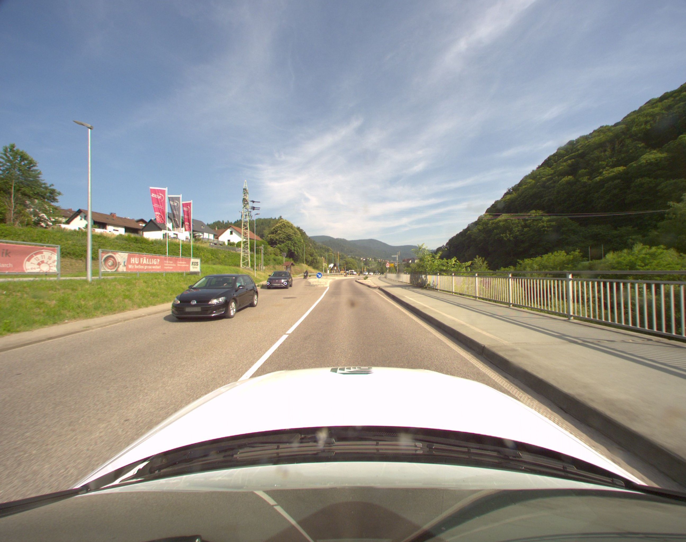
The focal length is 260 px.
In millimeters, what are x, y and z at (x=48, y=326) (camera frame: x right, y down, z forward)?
(-8065, 1505, 6916)

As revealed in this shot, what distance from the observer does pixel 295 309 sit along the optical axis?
10123mm

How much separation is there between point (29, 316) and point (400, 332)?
9769mm

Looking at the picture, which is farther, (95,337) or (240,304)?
(240,304)

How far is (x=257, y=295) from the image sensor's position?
37.7 ft

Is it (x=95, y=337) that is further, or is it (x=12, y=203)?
(x=12, y=203)

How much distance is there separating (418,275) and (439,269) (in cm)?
306

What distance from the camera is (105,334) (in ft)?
21.1

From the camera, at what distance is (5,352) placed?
503 centimetres

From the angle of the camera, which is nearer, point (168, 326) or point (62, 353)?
point (62, 353)

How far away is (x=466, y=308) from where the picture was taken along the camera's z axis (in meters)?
8.72

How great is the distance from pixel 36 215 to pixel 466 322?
175ft

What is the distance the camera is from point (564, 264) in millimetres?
49511

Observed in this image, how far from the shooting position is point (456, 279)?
1339 cm

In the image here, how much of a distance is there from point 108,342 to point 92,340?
516 millimetres

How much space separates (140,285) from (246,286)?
6169mm

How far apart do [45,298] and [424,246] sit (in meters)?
19.1

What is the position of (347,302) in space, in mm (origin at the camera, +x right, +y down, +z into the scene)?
(-38, 1565, 12417)

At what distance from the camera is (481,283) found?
35.0 ft

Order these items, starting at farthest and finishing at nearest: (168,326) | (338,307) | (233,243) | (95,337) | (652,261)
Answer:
1. (233,243)
2. (652,261)
3. (338,307)
4. (168,326)
5. (95,337)

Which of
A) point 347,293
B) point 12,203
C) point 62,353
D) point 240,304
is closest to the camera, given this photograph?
point 62,353

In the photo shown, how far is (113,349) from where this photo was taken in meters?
5.13

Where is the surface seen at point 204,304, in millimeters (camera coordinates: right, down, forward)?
(-4299, 1032, 7685)
